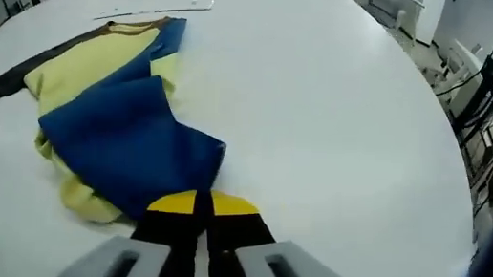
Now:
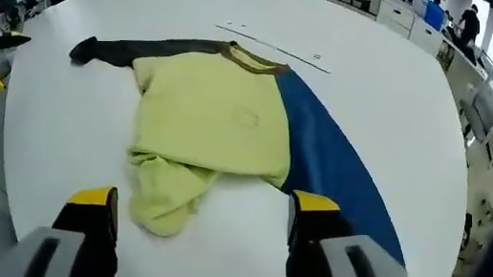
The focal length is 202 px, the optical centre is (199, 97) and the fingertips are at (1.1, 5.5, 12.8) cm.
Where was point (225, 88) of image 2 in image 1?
[112, 54]
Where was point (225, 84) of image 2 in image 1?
[112, 51]
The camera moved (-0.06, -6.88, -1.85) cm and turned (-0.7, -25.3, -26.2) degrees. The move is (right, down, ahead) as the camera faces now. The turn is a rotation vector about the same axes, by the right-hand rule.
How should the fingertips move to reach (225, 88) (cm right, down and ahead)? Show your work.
In image 1: (112, 54)
Lens distortion: too large to triangulate
Estimated depth: about 29.1 cm
Right of the camera = (x - centre x) * depth / focal length = (225 - 199) * 29.1 / 202 = 3.7 cm
Down from the camera = (y - centre y) * depth / focal length = (88 - 97) * 29.1 / 202 = -1.3 cm
From the fingertips = (right, down, depth) - fingertips = (3.7, -1.3, 29.1) - (1.1, 5.5, 12.8) = (2.6, -6.8, 16.3) cm
Between the fingers? no
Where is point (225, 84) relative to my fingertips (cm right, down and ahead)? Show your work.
In image 1: (112, 51)
Lens distortion: too large to triangulate
Estimated depth: about 29.5 cm
Right of the camera: about 4.0 cm
Down from the camera: about -1.9 cm
From the fingertips = (right, down, depth) - fingertips = (4.0, -1.9, 29.5) - (1.1, 5.5, 12.8) = (2.9, -7.4, 16.7) cm
Between the fingers? no
